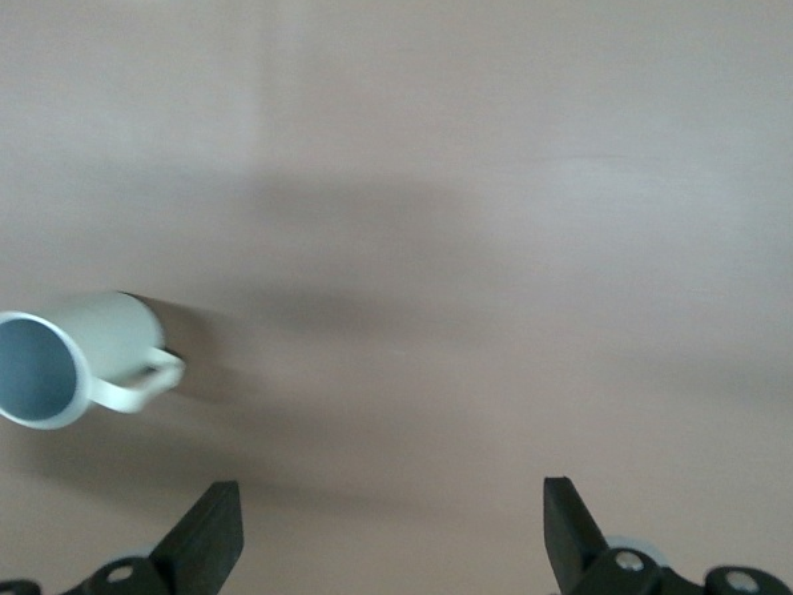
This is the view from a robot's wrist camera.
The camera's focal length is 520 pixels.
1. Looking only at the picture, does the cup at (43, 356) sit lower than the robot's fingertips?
No.
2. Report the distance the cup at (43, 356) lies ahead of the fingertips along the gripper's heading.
22.1 cm.
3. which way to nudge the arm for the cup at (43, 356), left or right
Left, that's it.
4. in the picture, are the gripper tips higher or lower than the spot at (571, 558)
The gripper tips are higher in the picture.
